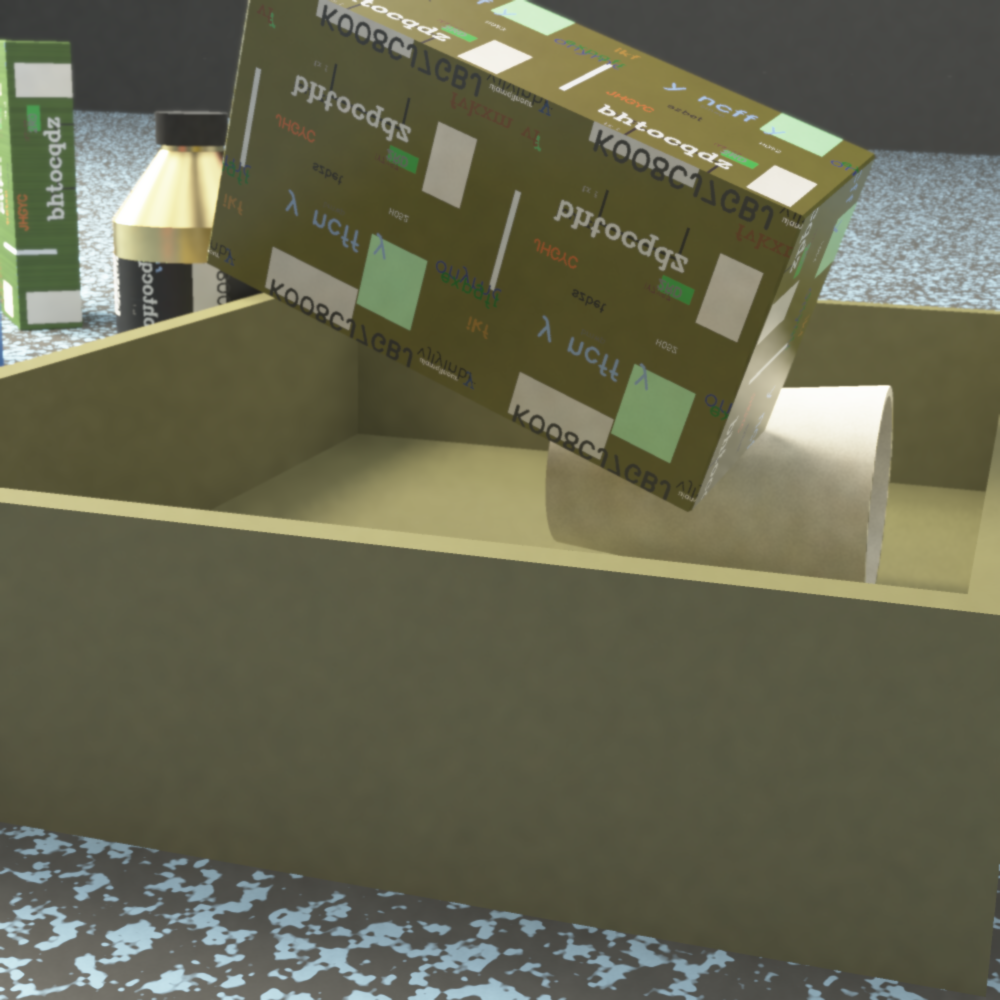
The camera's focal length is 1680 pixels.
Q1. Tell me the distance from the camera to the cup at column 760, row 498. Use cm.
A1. roughly 50.3 cm

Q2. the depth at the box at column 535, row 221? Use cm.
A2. roughly 44.7 cm

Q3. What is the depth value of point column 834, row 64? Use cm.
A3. roughly 344.4 cm

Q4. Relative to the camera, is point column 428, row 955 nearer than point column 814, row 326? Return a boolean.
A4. true

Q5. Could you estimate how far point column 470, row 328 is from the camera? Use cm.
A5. roughly 47.1 cm

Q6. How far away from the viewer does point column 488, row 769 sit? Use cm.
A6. roughly 33.6 cm

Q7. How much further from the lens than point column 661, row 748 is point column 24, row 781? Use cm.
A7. roughly 5.0 cm

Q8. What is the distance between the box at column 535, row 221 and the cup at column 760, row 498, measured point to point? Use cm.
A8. roughly 11.6 cm

